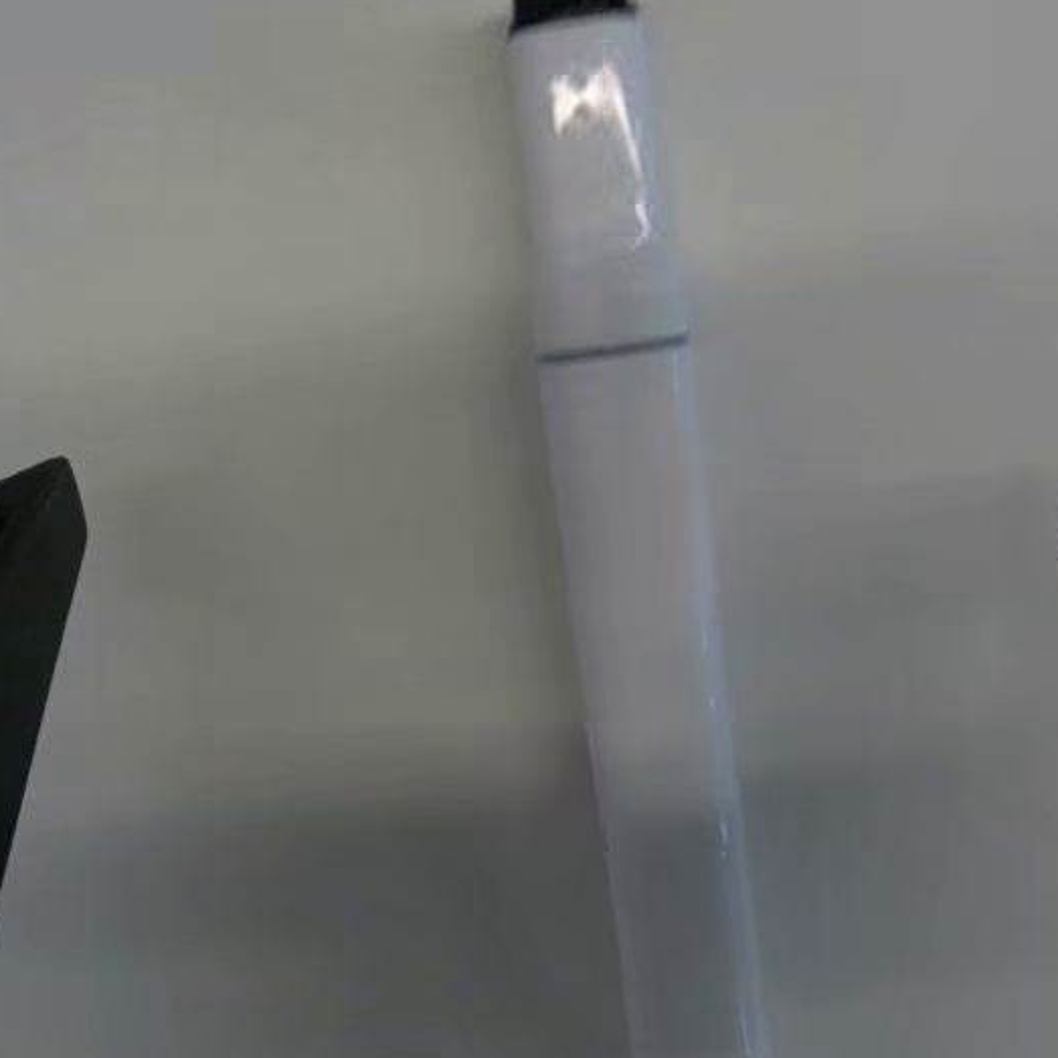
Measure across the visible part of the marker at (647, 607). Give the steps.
Physical span ≈ 1.7 cm
Opposite edges: (570, 616), (717, 599)
Apparent span = √((717 − 570)² + (616 − 599)²) = 148 px
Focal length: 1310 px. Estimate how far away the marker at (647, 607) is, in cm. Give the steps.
Distance = focal length × physical span ÷ apparent span = 1310 × 1.7 ÷ 148 = 15.0 cm
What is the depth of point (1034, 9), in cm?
13.8
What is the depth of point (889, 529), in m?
0.147
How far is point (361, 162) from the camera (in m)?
0.143
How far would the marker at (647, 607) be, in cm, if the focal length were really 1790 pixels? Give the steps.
Distance = focal length × physical span ÷ apparent span = 1790 × 1.7 ÷ 148 = 20.6 cm
